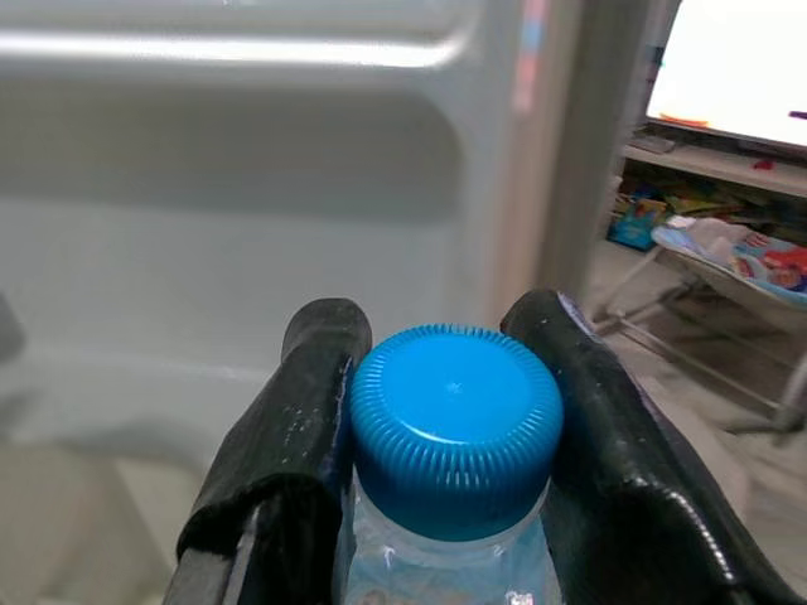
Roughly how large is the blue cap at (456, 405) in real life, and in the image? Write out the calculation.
Real size: about 3.1 cm
Opposite edges: (456, 325), (456, 540)
Apparent size = 540 - 325 = 215 px
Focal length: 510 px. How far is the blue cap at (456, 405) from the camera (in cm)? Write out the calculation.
Distance from the camera = focal length * real size / apparent size = 510 * 3.1 / 215 = 7.4 cm
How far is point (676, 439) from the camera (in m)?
0.062
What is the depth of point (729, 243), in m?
1.272
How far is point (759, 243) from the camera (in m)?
1.289
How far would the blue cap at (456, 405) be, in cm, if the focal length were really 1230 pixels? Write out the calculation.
Distance from the camera = focal length * real size / apparent size = 1230 * 3.1 / 215 = 17.7 cm
